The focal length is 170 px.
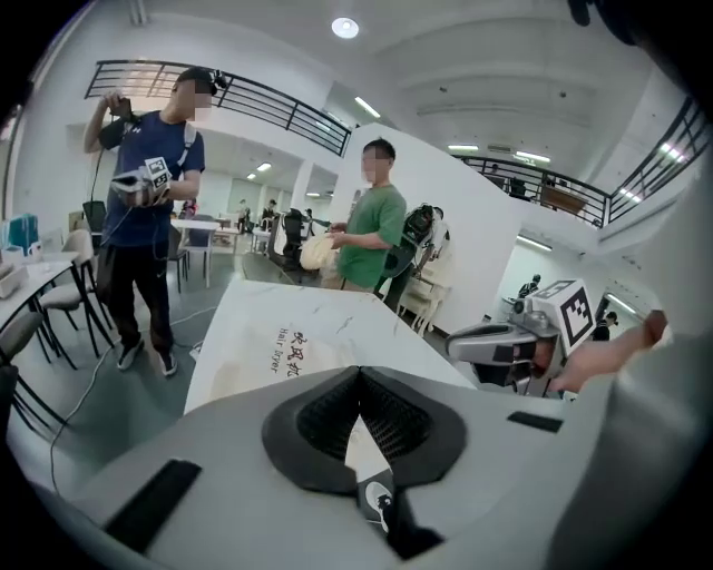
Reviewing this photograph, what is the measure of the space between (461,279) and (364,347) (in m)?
2.229

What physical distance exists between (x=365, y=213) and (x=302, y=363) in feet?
2.995

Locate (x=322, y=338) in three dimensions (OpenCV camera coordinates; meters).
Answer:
(-0.103, 0.162, 0.471)

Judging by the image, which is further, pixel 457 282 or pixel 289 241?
pixel 289 241

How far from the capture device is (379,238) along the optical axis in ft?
2.953

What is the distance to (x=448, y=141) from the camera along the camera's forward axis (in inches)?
207.45

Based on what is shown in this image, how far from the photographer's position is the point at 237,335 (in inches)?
14.29

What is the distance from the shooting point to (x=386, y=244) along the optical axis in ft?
2.989

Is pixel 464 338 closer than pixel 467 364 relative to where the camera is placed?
Yes

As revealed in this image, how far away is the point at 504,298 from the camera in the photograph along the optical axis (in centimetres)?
338.4

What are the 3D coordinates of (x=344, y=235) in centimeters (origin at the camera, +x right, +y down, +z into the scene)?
(-7.1, -26.1, 88.8)

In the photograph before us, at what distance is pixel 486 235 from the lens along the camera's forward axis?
192.2 cm

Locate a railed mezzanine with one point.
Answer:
(266, 106)

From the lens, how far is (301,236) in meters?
3.234

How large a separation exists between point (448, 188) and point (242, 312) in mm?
2877

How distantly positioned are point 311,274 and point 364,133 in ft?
11.739

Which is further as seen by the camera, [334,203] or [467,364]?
[334,203]

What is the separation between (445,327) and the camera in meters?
2.326
